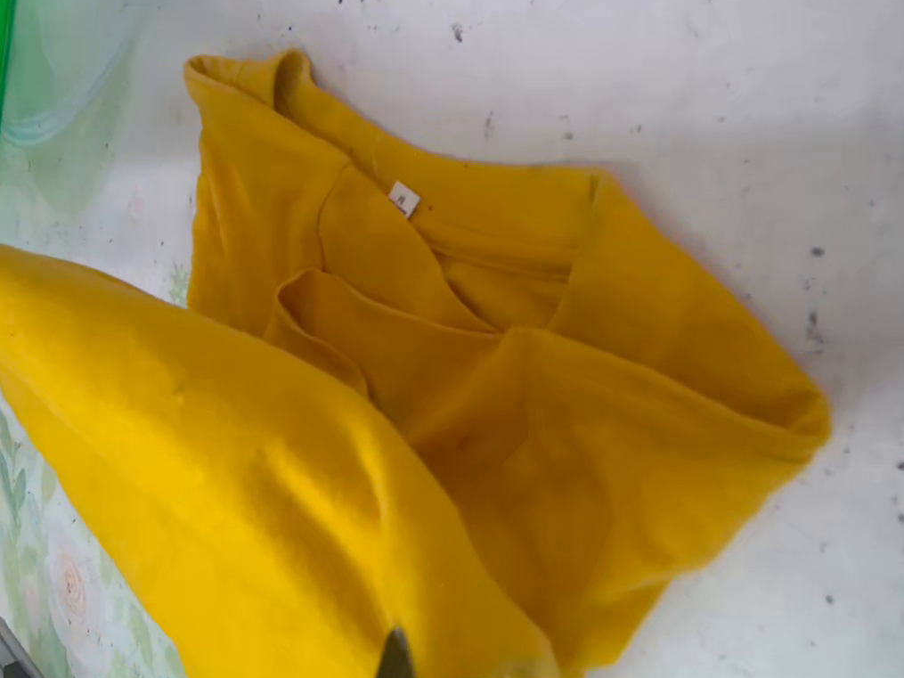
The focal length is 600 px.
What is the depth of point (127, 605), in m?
0.368
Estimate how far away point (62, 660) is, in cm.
45.2
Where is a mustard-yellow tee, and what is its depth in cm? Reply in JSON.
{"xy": [522, 419], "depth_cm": 16.2}
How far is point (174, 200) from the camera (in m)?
0.303
